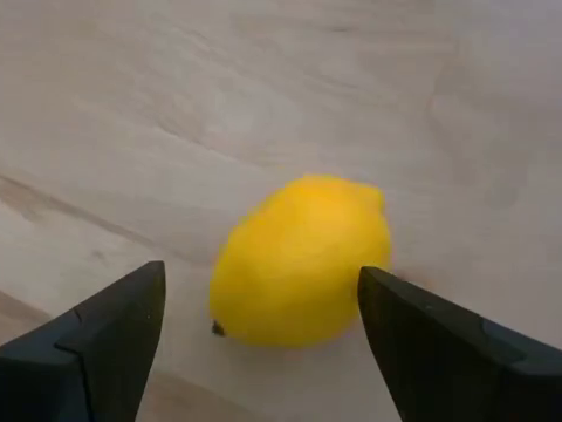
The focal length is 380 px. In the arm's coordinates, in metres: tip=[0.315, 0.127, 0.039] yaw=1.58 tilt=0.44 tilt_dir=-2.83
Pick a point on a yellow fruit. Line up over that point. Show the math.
Yellow fruit: at (296, 251)
Spot straight below the gripper: (267, 276)
Offset right in the picture ~ 0.009 m
Offset up in the picture ~ 0.008 m
Picture right, in the arm's axes = (cos(yaw), sin(yaw)) = (cos(1.58), sin(1.58)) = (-0.009, 1.000)
Picture up, in the arm's axes = (-sin(yaw), cos(yaw)) = (-1.000, -0.009)
Move = offset right * picture right + offset up * picture up = 0.009 * (-0.009, 1.000) + 0.008 * (-1.000, -0.009) = (-0.008, 0.009) m
Goal = tip + move = (0.315, 0.127) + (-0.008, 0.009) = (0.307, 0.136) m
Distance to move = sqrt((-0.008)**2 + 0.009**2) = 0.012 m
Already lined up (within 0.02 m)? 0.012 < 0.02, so yes
